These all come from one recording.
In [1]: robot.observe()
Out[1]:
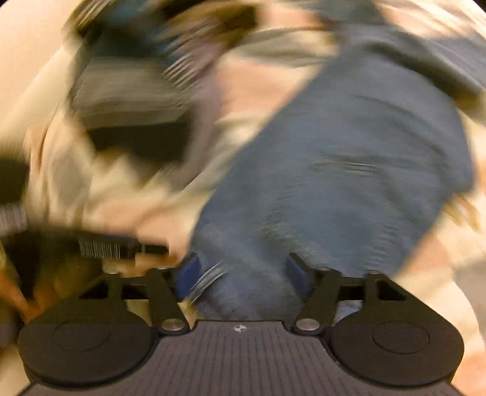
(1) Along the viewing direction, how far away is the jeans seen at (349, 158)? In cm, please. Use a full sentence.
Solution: The depth at the jeans seen at (349, 158) is 20.7 centimeters.
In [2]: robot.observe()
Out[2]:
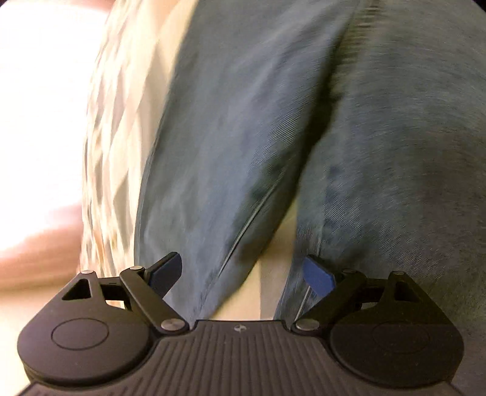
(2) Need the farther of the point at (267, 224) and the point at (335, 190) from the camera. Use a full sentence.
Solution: Comparing the point at (335, 190) and the point at (267, 224), the more distant object is the point at (267, 224).
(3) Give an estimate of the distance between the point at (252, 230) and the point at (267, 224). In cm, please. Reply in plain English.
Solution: Straight-line distance, the point at (252, 230) to the point at (267, 224): 1.3 centimeters.
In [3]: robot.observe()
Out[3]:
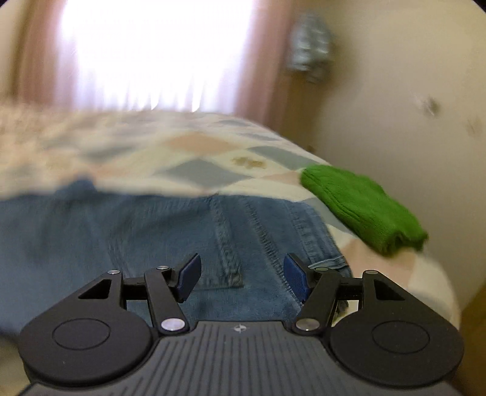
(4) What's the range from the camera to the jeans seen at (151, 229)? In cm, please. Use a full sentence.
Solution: Measured from the camera, the jeans seen at (151, 229) are 21.6 centimeters away.
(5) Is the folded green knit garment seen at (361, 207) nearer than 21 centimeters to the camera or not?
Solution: no
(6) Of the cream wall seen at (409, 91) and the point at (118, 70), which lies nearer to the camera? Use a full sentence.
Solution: Of the cream wall seen at (409, 91) and the point at (118, 70), the one in front from the camera's view is the cream wall seen at (409, 91).
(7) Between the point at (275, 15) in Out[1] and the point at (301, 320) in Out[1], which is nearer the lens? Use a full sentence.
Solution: Of the point at (301, 320) in Out[1] and the point at (275, 15) in Out[1], the camera is closer to the point at (301, 320) in Out[1].
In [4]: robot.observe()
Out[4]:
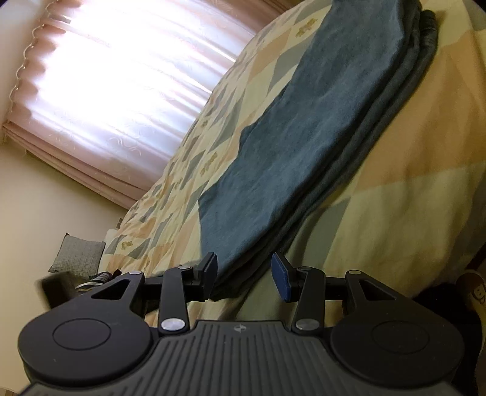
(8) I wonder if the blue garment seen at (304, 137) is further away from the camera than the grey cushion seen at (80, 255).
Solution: no
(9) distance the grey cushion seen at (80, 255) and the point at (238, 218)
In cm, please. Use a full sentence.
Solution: The Euclidean distance from the grey cushion seen at (80, 255) to the point at (238, 218) measures 162.5 centimeters.
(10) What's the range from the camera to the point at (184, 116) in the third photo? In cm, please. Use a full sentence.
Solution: The distance from the camera to the point at (184, 116) in the third photo comes out to 98.0 centimeters.
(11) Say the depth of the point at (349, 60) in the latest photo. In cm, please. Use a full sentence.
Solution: The estimated depth of the point at (349, 60) in the latest photo from the camera is 19.7 centimeters.
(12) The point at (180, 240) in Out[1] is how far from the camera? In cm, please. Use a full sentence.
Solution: The camera is separated from the point at (180, 240) in Out[1] by 26.2 centimeters.
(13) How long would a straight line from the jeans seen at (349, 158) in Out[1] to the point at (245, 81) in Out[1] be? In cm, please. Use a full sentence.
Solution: The distance of the jeans seen at (349, 158) in Out[1] from the point at (245, 81) in Out[1] is about 19.5 centimeters.
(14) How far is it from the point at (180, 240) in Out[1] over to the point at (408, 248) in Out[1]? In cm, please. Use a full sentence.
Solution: The point at (408, 248) in Out[1] lies at a distance from the point at (180, 240) in Out[1] of about 24.9 centimeters.
